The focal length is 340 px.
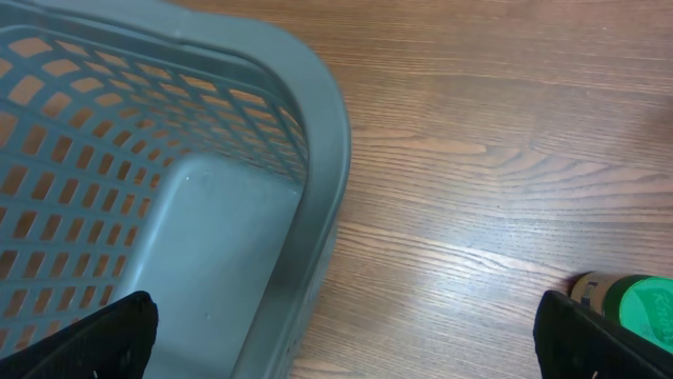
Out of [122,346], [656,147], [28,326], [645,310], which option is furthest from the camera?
[656,147]

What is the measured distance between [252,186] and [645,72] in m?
0.48

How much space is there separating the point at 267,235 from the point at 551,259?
0.32 m

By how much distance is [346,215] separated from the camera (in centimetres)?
41.8

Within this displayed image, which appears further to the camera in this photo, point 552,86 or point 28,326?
point 552,86

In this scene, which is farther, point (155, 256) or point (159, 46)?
point (155, 256)

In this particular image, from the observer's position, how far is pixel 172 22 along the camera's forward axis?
0.18 metres

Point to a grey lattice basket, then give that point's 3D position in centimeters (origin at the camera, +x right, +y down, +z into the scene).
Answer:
(331, 147), at (-0.2, -1.8, 14.2)

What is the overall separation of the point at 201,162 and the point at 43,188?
16.8 cm

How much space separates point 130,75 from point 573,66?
1.528 feet

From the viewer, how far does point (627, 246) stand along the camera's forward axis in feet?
1.18

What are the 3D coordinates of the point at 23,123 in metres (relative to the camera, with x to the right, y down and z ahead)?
(-0.257, -0.055, 0.277)

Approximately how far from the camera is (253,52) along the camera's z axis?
16.0 cm

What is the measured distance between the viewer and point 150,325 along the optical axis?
0.10 m

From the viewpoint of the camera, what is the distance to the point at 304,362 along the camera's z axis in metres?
0.39

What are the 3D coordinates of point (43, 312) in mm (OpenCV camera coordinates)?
(-284, 117, 327)

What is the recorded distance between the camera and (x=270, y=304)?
132mm

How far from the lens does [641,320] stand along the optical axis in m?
0.27
